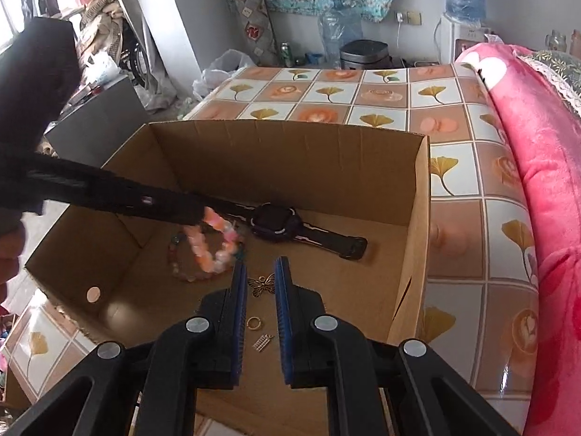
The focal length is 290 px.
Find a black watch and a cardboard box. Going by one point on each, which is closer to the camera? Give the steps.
Black watch: pixel (270, 222), depth ~ 29.4 cm
Cardboard box: pixel (352, 179), depth ~ 25.2 cm
Comparison: 25.2 < 29.4
Answer: cardboard box
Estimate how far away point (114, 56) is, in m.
1.52
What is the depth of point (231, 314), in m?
0.09
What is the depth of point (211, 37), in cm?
160.7
